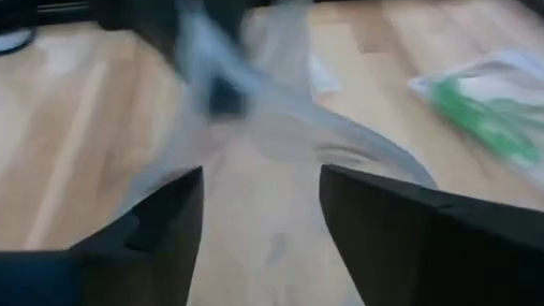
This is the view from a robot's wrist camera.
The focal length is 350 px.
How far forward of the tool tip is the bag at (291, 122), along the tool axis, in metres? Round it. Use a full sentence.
Along the gripper's pointing direction, the bag at (291, 122) lies ahead of the fingertips by 0.20 metres.
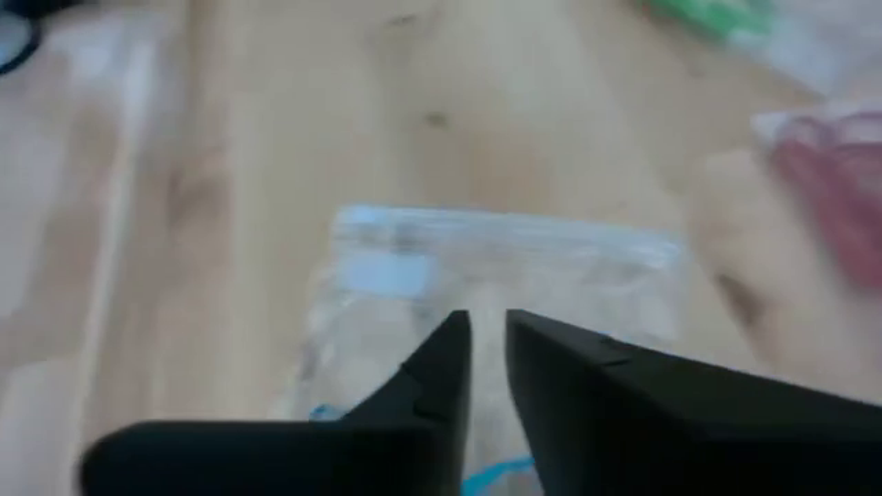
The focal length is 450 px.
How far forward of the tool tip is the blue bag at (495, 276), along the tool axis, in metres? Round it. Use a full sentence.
Along the gripper's pointing direction, the blue bag at (495, 276) lies ahead of the fingertips by 0.10 metres.
